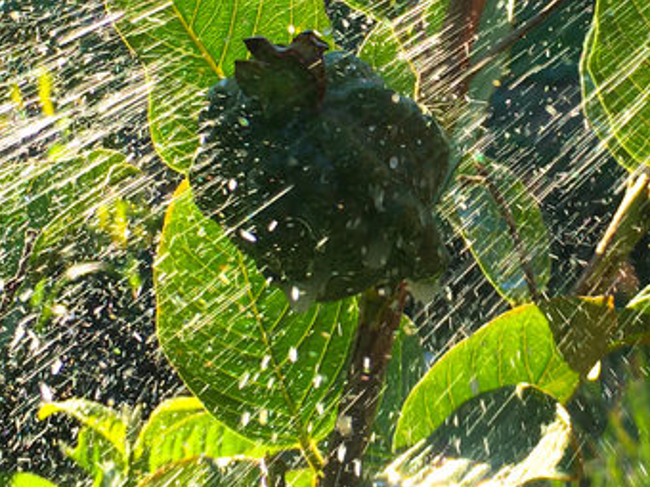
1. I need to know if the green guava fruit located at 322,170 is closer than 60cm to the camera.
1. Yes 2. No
1
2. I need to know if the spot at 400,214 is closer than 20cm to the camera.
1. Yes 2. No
2
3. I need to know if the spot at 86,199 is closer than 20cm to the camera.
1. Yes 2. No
2
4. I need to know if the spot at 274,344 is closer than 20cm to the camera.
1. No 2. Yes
1
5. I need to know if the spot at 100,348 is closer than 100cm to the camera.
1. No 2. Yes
2
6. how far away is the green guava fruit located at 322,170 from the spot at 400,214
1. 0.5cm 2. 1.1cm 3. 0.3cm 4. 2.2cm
4
